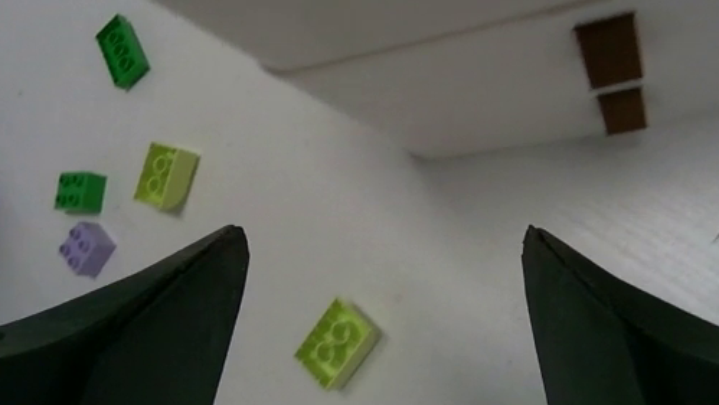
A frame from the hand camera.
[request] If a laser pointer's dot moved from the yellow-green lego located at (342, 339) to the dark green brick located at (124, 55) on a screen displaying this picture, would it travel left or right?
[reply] left
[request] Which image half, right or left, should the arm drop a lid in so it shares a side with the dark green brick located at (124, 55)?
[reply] left
